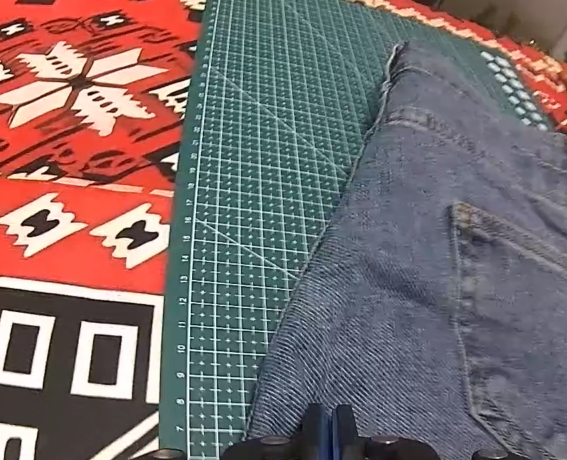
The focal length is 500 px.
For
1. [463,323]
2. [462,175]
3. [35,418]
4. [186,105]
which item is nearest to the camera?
[35,418]

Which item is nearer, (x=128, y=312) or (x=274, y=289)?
(x=128, y=312)

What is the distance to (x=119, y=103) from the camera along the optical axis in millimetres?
257

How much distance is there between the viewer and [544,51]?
5.473 feet

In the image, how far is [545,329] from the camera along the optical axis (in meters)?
0.212

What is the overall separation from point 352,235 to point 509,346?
0.292 feet

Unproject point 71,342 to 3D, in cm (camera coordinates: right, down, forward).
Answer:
(-8.0, 3.9, 17.1)

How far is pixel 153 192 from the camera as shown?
0.225 m

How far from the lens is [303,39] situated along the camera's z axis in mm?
347

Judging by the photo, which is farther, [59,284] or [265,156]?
[265,156]

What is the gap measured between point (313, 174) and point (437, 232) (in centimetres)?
7.4

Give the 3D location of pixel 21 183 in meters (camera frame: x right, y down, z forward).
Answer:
(-0.122, -0.025, 0.208)

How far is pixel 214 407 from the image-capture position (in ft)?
0.555

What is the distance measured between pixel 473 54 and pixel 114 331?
409 millimetres

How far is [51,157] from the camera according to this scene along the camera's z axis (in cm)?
22.2

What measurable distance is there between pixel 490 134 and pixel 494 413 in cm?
16.5

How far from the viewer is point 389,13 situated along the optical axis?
43.2 cm

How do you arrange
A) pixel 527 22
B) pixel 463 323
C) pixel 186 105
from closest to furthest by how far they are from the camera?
1. pixel 463 323
2. pixel 186 105
3. pixel 527 22

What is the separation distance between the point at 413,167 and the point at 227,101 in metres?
0.115

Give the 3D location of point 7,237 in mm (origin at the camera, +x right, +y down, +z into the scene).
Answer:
(-118, -1, 190)

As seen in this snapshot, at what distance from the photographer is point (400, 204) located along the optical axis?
0.700ft

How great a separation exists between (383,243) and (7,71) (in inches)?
9.26
